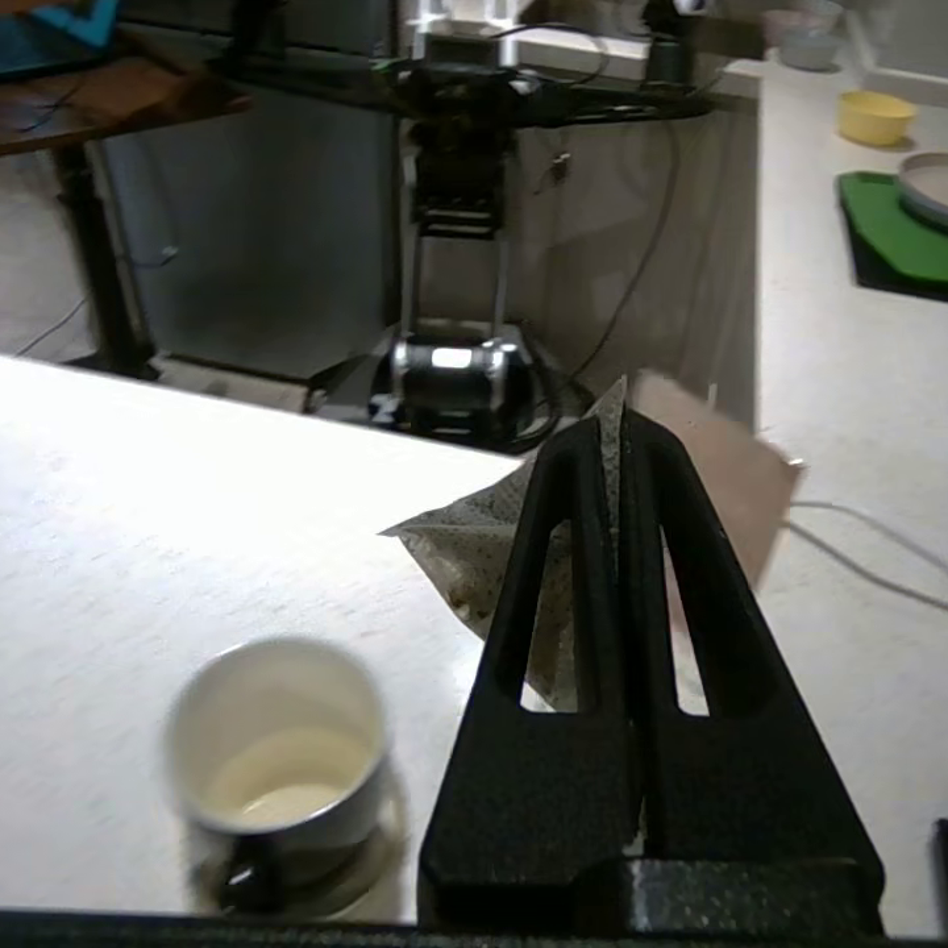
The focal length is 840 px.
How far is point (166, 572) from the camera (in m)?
0.519
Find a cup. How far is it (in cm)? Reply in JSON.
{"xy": [277, 741], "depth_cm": 37.3}
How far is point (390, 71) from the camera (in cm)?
112.9
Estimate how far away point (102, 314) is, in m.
1.530
